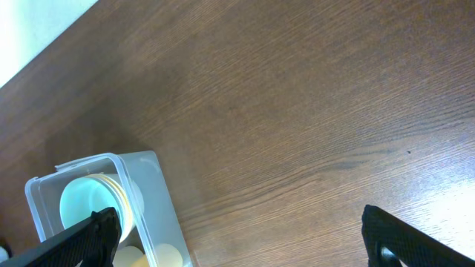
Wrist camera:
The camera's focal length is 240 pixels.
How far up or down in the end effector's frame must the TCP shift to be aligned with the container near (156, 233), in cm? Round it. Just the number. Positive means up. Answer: -20
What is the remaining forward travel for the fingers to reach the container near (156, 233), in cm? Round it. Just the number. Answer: 17
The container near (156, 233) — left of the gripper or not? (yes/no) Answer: yes
